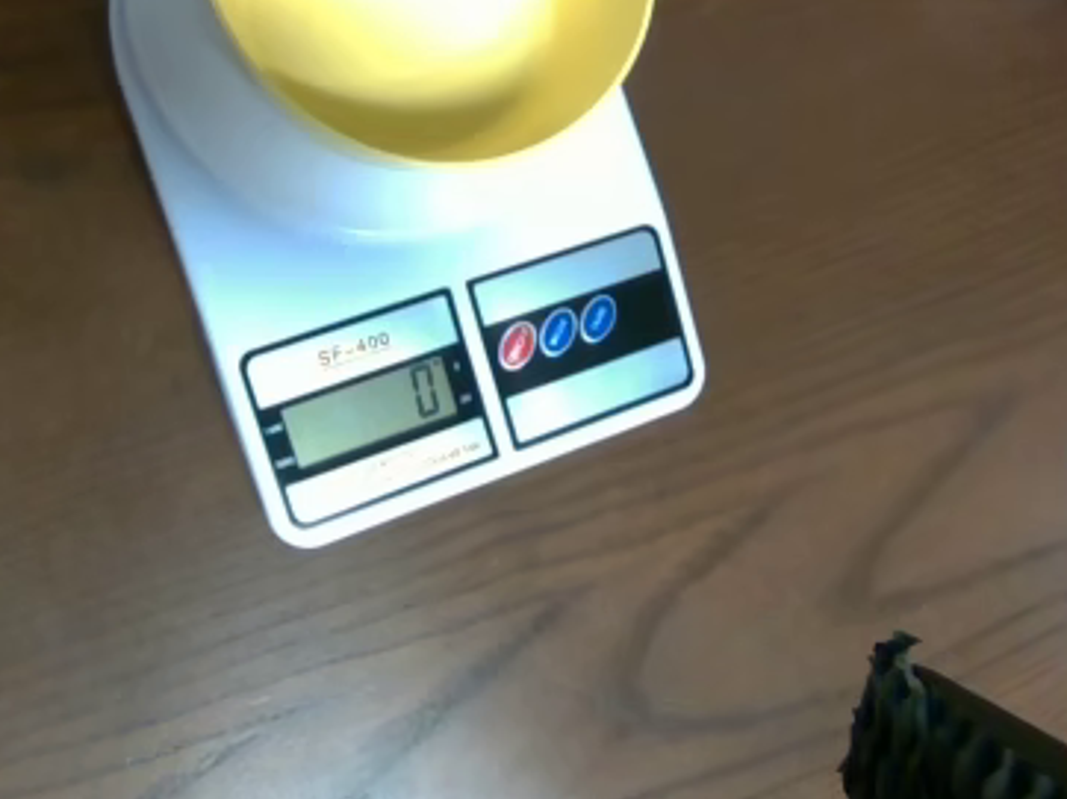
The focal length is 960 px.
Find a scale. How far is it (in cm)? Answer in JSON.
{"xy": [446, 311], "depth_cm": 29.4}
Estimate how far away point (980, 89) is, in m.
0.373
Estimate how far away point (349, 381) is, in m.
0.287
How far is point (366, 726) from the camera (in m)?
0.301
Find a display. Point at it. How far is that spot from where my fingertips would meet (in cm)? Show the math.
Where the fingertips would meet: pixel (402, 720), depth: about 9.5 cm
Display: pixel (381, 408), depth: about 29.0 cm
Ahead = object depth - fingertip depth = 29.0 - 9.5 = 19.5 cm
Right of the fingertips: about -0.8 cm
Down from the fingertips: about -2.5 cm
Straight-line distance = sqrt(ahead^2 + right^2 + down^2) = sqrt(19.5^2 + (-0.8)^2 + (-2.5)^2) = 19.7 cm
